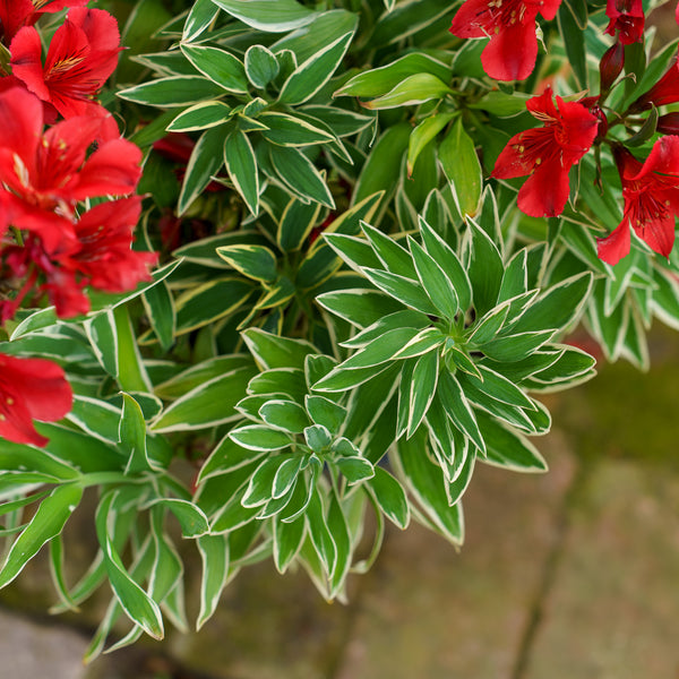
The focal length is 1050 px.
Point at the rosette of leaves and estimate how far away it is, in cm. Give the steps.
Pixel: (458, 344)
Opposite edges: (327, 235), (547, 430)
Span in pixels = sqrt((547 - 327)**2 + (430 - 235)**2) = 294 px
Physical span ~ 16.1 cm
Distance = focal length * physical span / span in pixels = 1050 * 16.1 / 294 = 57.5 cm
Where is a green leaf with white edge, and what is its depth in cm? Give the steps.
Pixel: (125, 579)
Opposite edges: (97, 507), (155, 638)
Span in pixels = sqrt((155 - 97)**2 + (638 - 507)**2) = 143 px
Physical span ~ 7.8 cm
Distance = focal length * physical span / span in pixels = 1050 * 7.8 / 143 = 57.3 cm
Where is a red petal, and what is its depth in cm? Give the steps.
Pixel: (110, 171)
Opposite edges: (72, 196), (140, 151)
Span in pixels = sqrt((140 - 72)**2 + (196 - 151)**2) = 82 px
Physical span ~ 3.5 cm
Distance = focal length * physical span / span in pixels = 1050 * 3.5 / 82 = 44.8 cm
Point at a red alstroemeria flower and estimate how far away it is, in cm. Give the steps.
Pixel: (548, 153)
Opposite edges: (524, 212), (568, 102)
Span in pixels = sqrt((568 - 524)**2 + (212 - 102)**2) = 118 px
Physical span ~ 6.0 cm
Distance = focal length * physical span / span in pixels = 1050 * 6.0 / 118 = 53.4 cm
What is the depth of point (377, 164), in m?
0.634
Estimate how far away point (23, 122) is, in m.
0.449
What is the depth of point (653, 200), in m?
0.534
